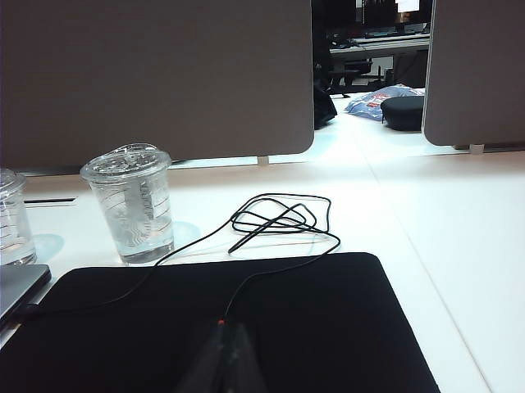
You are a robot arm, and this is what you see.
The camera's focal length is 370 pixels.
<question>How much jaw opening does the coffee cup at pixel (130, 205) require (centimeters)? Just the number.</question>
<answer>7.6</answer>
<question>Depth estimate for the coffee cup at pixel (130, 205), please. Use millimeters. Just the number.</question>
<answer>400</answer>
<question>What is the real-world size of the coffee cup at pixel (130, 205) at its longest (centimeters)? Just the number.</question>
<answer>13.7</answer>
